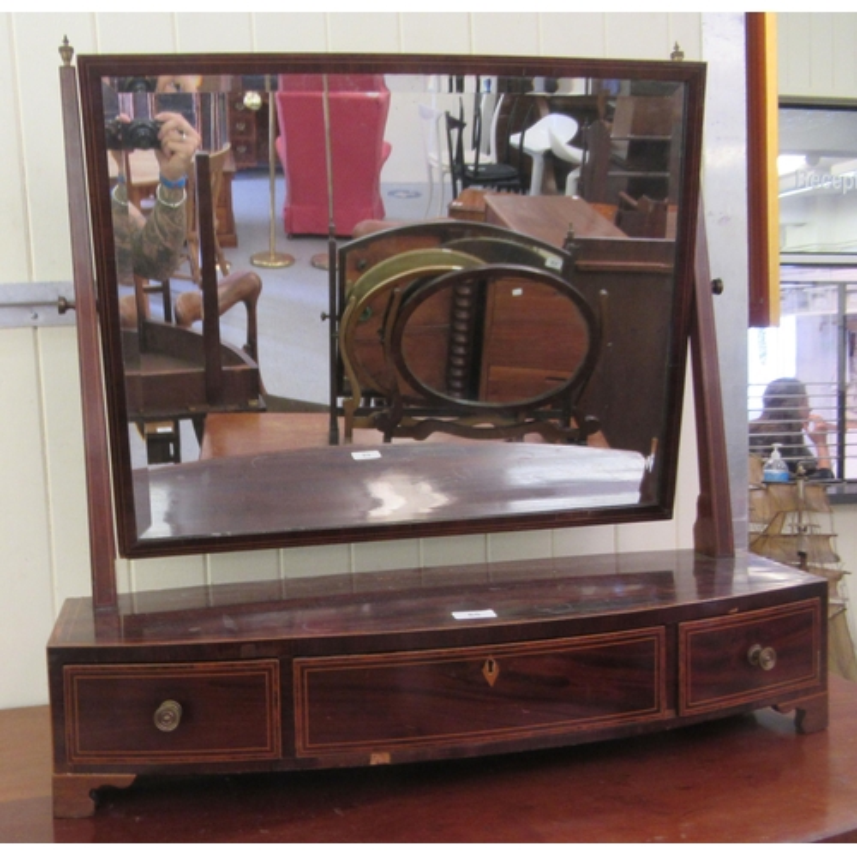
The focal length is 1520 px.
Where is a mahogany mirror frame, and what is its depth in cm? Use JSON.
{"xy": [424, 69], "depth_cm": 117.0}
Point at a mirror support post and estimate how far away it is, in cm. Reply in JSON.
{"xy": [86, 348], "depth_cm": 115.3}
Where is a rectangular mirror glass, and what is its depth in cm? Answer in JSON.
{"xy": [388, 292], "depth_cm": 120.6}
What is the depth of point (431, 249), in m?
1.206
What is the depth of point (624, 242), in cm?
124.5
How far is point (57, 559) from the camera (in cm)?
127.6
